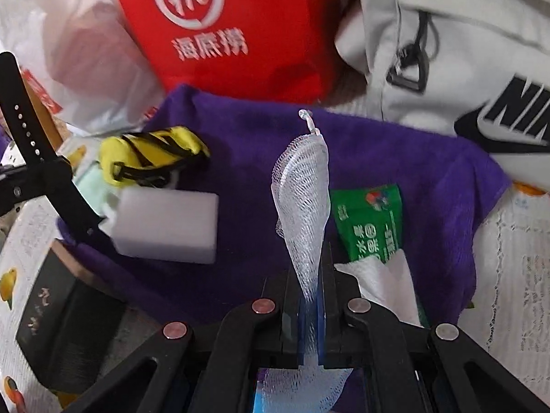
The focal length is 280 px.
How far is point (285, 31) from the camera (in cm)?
22.8
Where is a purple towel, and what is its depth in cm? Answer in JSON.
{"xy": [451, 185], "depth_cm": 18.9}
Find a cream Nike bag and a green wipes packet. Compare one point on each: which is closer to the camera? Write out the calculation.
Cream Nike bag: at (461, 46), depth: about 16.4 cm
Green wipes packet: at (367, 214), depth: about 20.9 cm
Depths: 16.4 < 20.9
Closer: cream Nike bag
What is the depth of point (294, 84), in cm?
27.5
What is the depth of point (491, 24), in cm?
14.5
